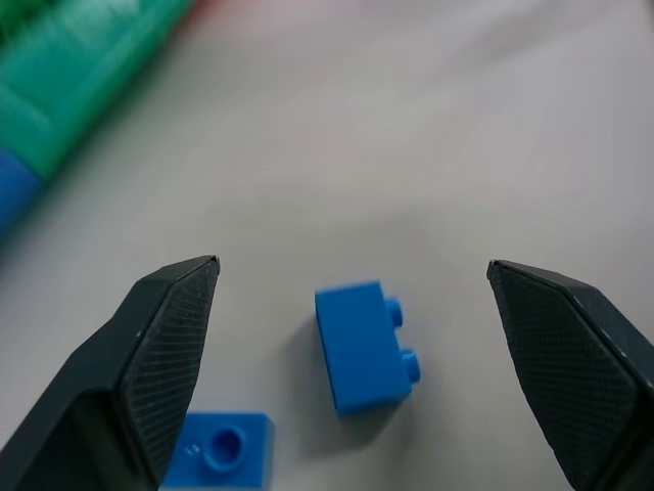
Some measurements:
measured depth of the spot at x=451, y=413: 10 centimeters
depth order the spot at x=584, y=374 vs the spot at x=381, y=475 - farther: the spot at x=381, y=475
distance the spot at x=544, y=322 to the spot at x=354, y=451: 6 centimeters
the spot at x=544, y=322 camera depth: 8 centimeters
